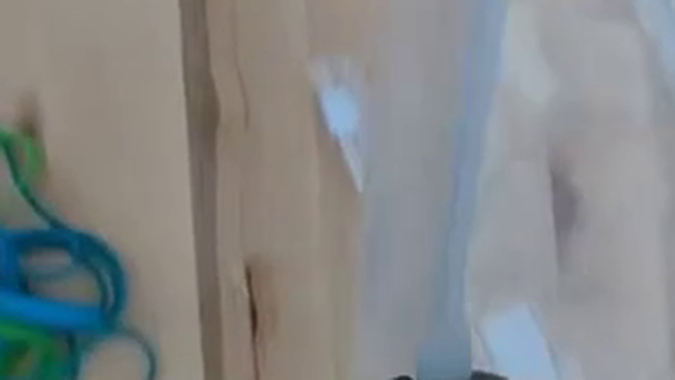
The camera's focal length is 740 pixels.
> Give me the depth of point (529, 248). Give it in centimeters. Write numbers in words.
Twenty-seven centimetres.
> Does point (589, 10) sit beyond the 54 centimetres mark from the camera?
No.
> What's the z-distance of point (625, 268) from the camera? Give it in centimeters. Write numbers in words.
Twenty-eight centimetres.
> In terms of distance from the camera, by what margin does point (458, 26) exceed point (12, 371)? Give it in centimeters. Write numbers in words.
Four centimetres.
> How far does point (607, 317) lie from the point of view of this shot? Give it in centimeters. Write numbers in words.
Twenty-seven centimetres.
> What depth would a depth sensor at the camera report for point (634, 291)? Give it in centimeters. Write numbers in words.
Twenty-eight centimetres.
> Any idea how far point (589, 10) is from point (607, 317)? Give it in centimeters. Write numbers in words.
Twelve centimetres.
